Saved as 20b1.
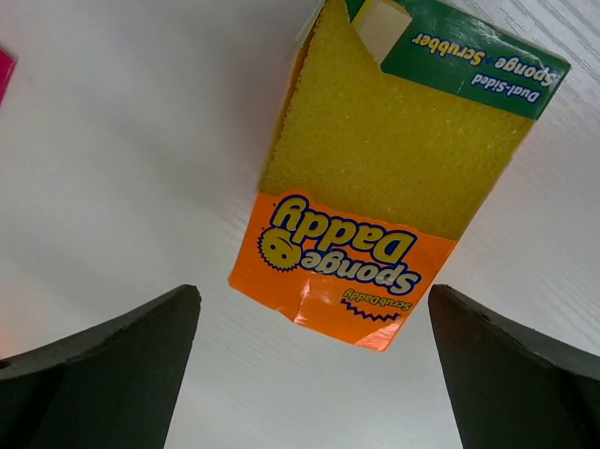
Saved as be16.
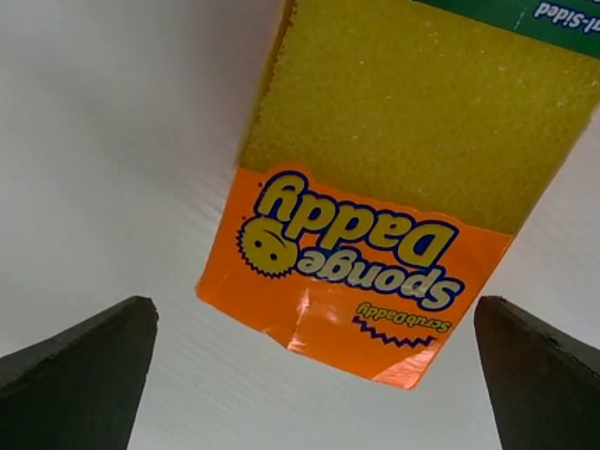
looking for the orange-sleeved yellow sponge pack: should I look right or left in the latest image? right
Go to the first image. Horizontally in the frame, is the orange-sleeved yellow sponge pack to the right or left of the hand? right
